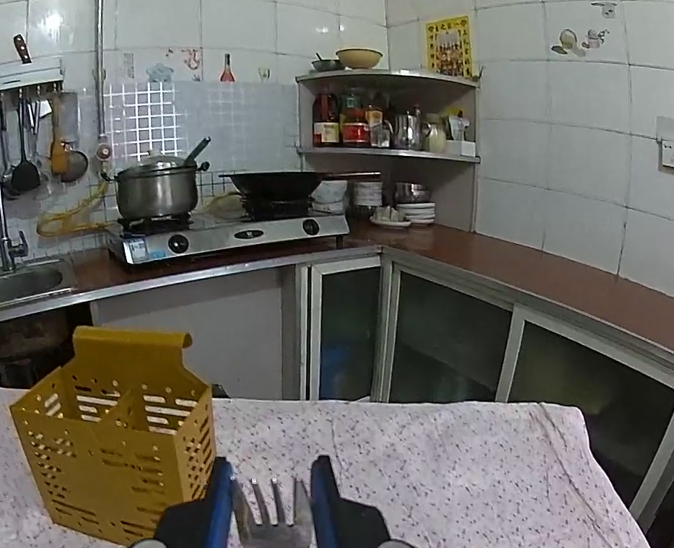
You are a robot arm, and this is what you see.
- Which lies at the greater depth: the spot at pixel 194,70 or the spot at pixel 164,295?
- The spot at pixel 194,70.
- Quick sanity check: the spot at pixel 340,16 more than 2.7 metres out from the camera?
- No.
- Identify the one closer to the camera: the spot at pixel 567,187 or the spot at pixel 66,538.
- The spot at pixel 66,538.
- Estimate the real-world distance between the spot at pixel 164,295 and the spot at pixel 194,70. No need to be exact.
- Roughly 0.9 metres.
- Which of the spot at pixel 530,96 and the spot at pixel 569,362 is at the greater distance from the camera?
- The spot at pixel 530,96.
